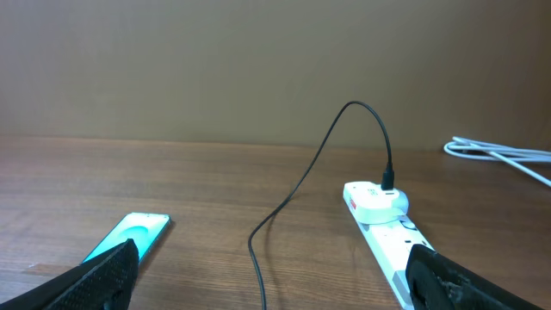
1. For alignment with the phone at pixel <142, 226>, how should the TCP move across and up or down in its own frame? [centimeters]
17.6 cm left; 17.2 cm down
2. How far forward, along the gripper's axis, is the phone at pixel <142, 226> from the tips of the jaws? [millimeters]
about 224 mm
